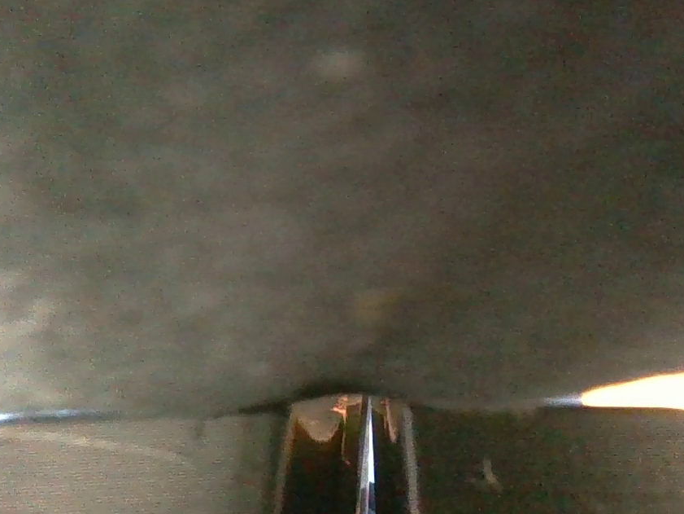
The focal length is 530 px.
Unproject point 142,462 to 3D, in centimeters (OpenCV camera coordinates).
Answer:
(-1.2, 1.3, 3.3)

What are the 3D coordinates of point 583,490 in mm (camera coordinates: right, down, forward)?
(14, 14, 30)

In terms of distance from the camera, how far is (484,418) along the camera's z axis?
1.30 inches

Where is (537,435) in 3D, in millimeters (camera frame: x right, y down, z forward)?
(12, 11, 32)

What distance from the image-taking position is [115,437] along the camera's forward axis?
0.112ft

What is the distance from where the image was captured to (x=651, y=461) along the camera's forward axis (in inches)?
1.20

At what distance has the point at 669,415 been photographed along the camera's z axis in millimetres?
32

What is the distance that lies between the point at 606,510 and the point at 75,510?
31 mm

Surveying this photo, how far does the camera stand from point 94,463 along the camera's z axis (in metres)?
0.033

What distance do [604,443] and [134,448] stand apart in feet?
0.096

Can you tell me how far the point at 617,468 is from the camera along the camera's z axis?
30 mm

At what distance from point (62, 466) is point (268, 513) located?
0.013 meters

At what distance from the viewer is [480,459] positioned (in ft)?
0.103

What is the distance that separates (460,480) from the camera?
0.031m

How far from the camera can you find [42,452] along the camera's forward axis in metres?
0.034
